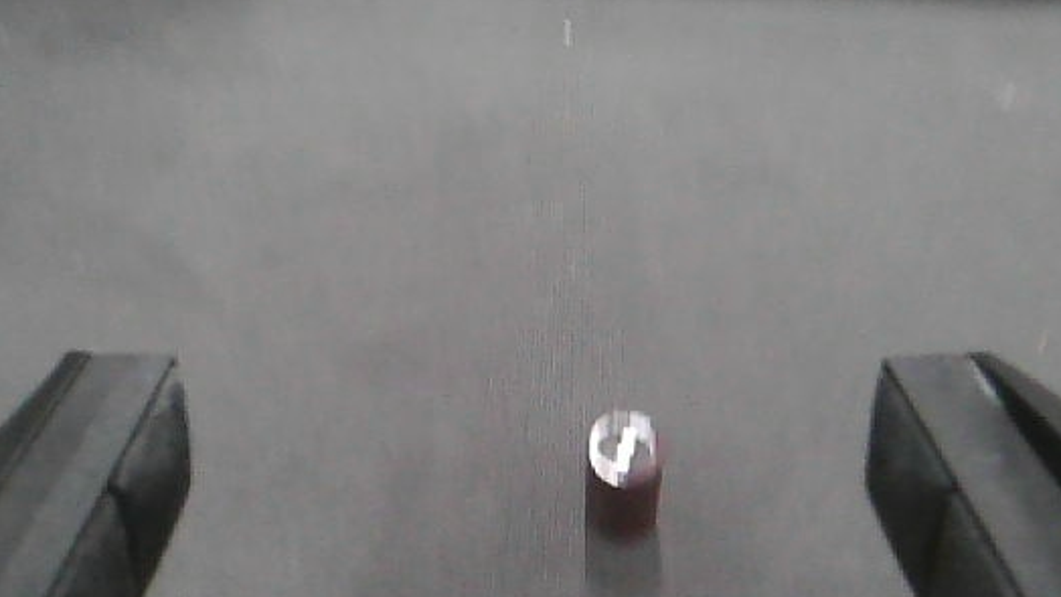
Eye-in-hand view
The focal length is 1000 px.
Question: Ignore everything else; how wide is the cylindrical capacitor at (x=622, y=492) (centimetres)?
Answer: It's about 2.7 centimetres across.

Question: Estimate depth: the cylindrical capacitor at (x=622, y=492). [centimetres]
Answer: That's 36.9 centimetres.

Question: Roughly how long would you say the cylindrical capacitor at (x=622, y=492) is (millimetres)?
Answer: I'd say 48 millimetres.

